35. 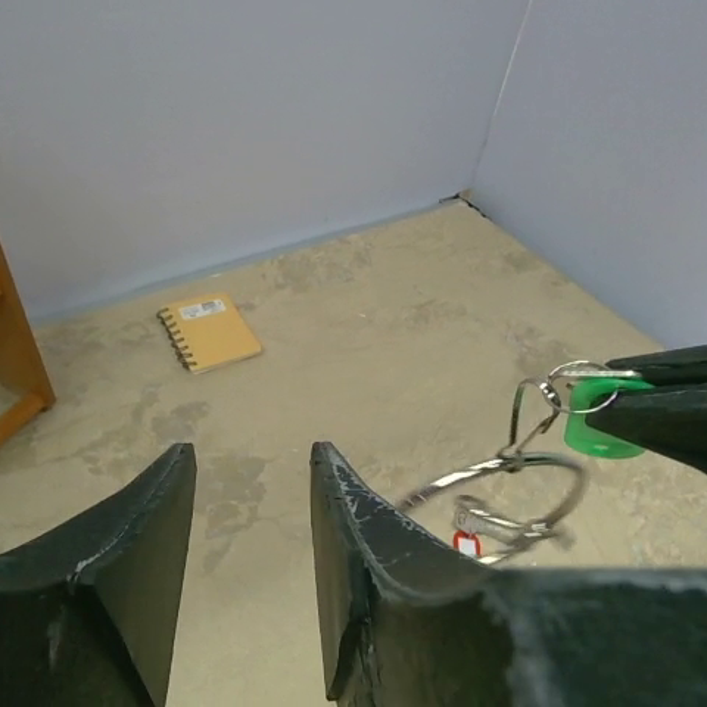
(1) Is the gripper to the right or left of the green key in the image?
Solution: left
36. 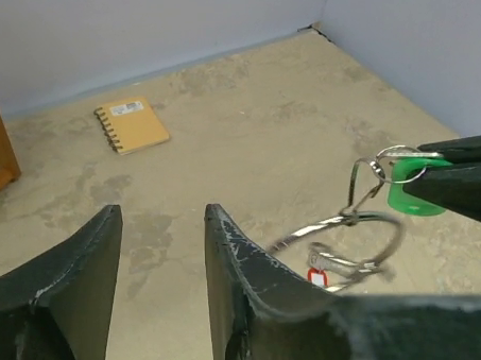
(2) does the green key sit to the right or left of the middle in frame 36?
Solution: right
